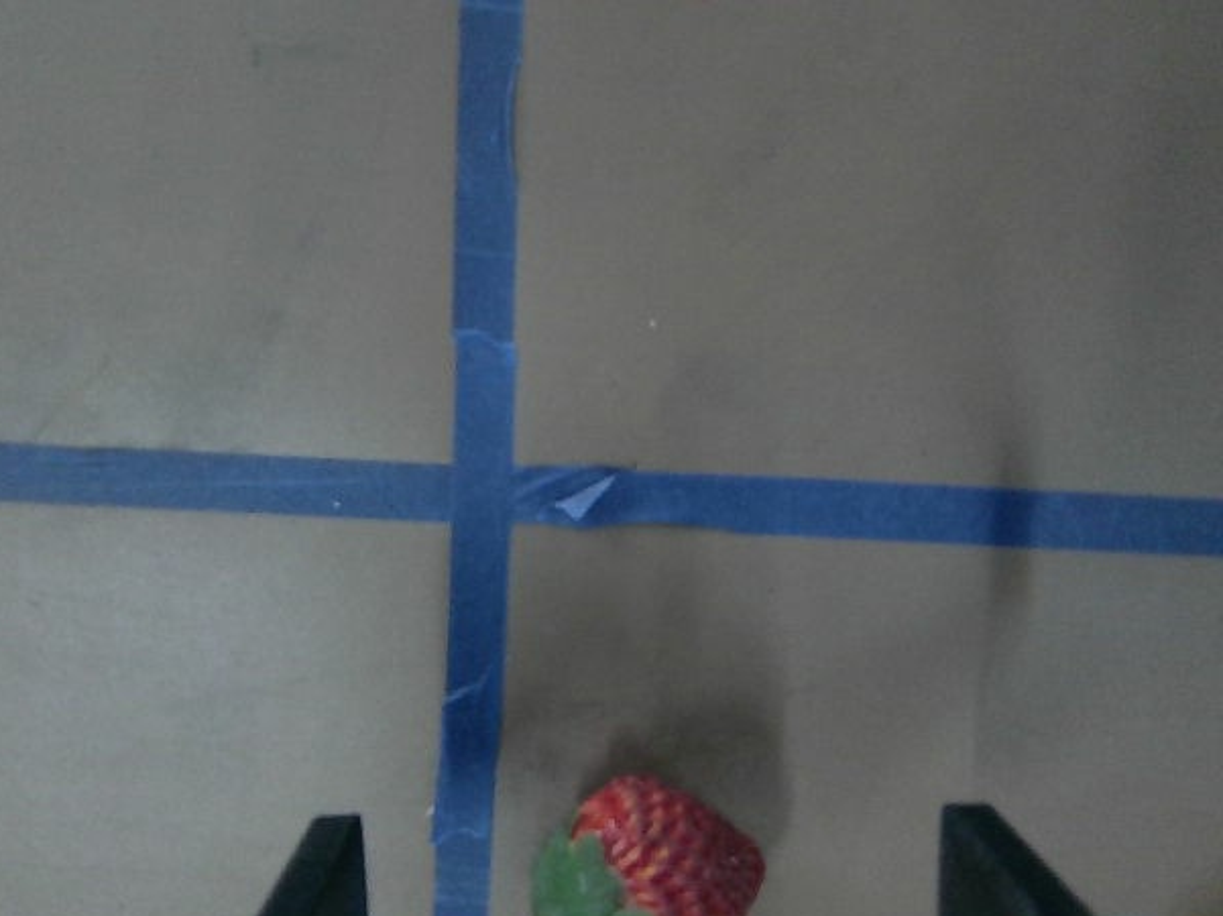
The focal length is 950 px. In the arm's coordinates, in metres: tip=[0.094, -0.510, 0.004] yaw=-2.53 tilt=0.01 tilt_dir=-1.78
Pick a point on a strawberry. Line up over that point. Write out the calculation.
Strawberry: at (650, 872)
Where the gripper would land: (646, 832)
Gap right in the image ~ 0.000 m
Gap up in the image ~ 0.000 m
Image right, in the arm's axes = (cos(yaw), sin(yaw)) = (cos(-2.53), sin(-2.53)) = (-0.819, -0.574)
Image up, in the arm's axes = (-sin(yaw), cos(yaw)) = (0.574, -0.819)
Move = gap right * image right + gap up * image up = 0.000 * (-0.819, -0.574) + 0.000 * (0.574, -0.819) = (0.000, 0.000) m
New position = tip + move = (0.094, -0.510) + (0.000, 0.000) = (0.094, -0.510) m
Length of the move = sqrt(0.000**2 + 0.000**2) = 0.000 m
Lined up before moving (within 0.02 m)? 0.000 < 0.02, so yes
